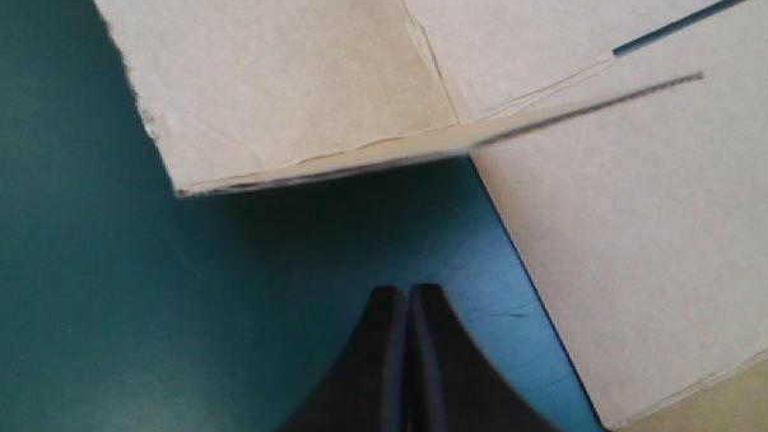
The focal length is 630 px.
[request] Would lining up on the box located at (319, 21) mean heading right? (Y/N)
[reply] N
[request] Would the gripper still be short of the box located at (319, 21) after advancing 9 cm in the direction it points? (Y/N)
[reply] Y
